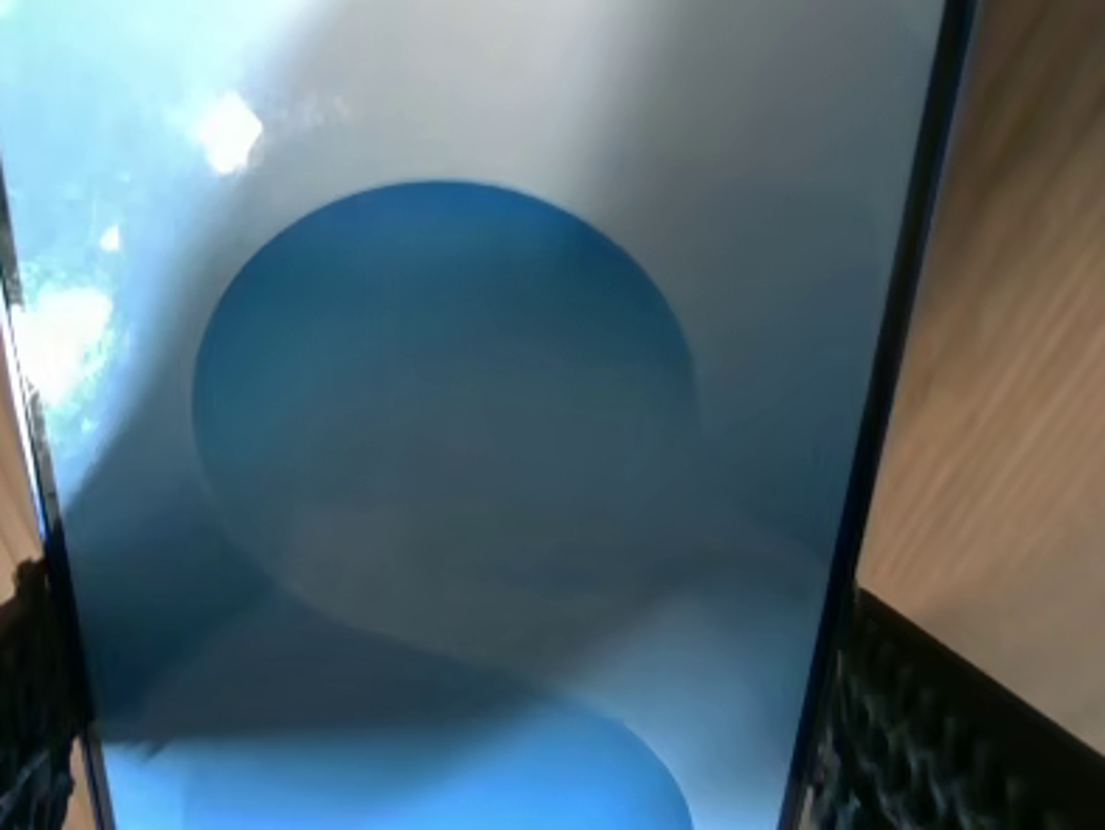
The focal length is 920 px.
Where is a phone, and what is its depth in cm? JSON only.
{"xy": [459, 97], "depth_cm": 7.4}
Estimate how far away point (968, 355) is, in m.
0.200
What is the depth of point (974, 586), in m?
0.268
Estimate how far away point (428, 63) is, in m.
0.073
